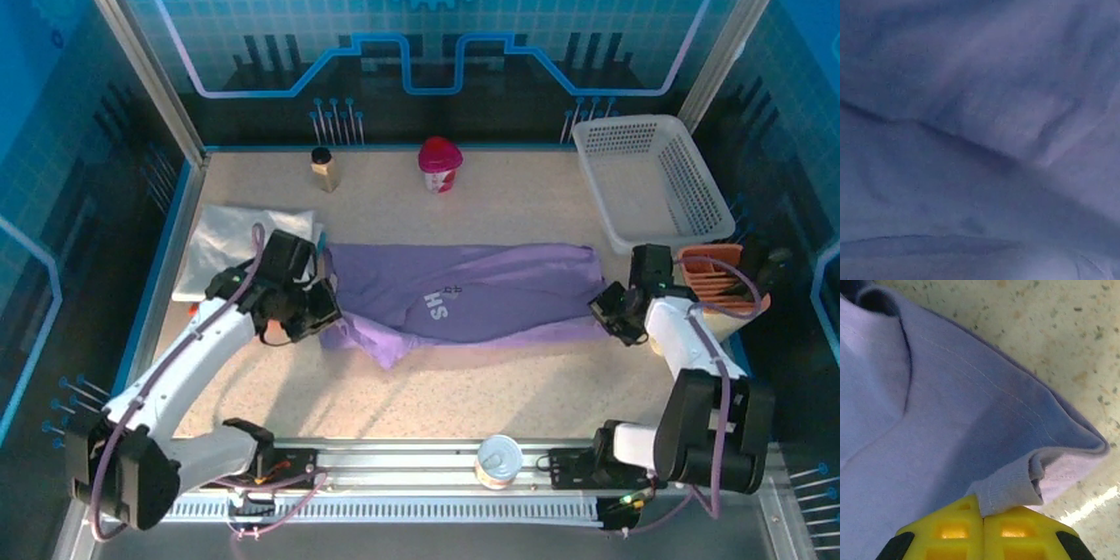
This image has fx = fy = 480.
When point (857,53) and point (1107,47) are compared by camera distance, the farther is point (1107,47).
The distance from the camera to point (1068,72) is 23.6 cm.
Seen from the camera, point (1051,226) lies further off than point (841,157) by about 5.7 cm.
